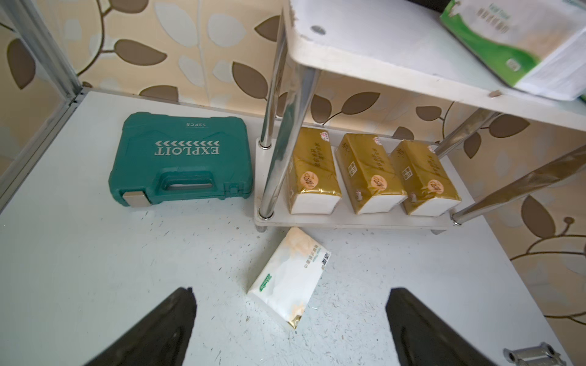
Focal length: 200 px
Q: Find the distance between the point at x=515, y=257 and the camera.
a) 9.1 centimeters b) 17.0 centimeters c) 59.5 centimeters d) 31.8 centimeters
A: c
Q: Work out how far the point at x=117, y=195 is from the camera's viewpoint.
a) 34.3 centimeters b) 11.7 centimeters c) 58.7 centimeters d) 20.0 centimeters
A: a
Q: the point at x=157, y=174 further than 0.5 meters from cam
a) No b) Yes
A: a
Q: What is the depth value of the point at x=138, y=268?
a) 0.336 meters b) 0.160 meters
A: a
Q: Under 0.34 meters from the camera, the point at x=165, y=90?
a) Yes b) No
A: b
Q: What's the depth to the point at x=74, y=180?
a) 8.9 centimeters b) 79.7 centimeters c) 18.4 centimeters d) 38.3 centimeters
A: d
